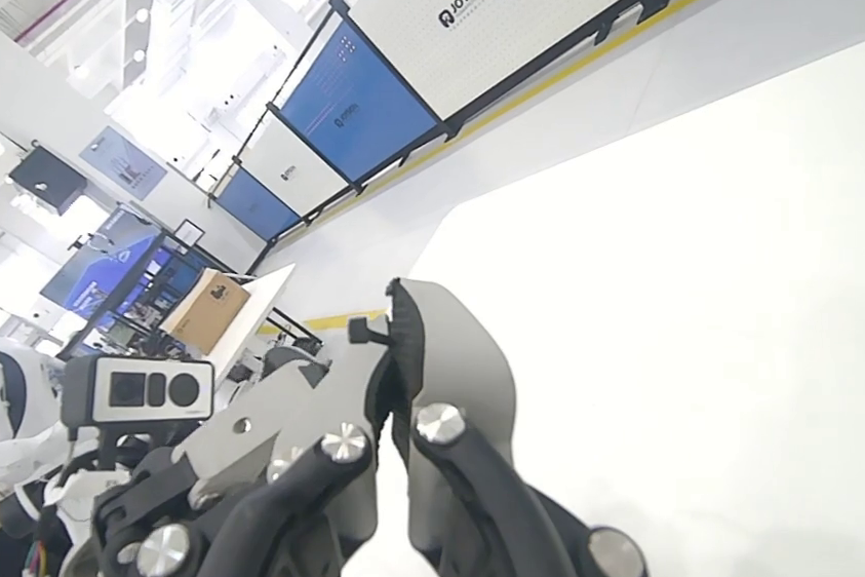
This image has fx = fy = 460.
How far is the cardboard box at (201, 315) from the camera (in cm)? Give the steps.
Physical span ≈ 30.2 cm
Edges: (183, 342), (229, 277)
Span in pixels = √((229 - 183)² + (342 - 277)²) = 80 px
Distance = focal length × physical span / span in pixels = 460 × 30.2 / 80 = 173.7 cm
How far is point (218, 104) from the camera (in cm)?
521.3
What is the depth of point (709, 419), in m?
0.255
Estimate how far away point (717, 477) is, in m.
0.236
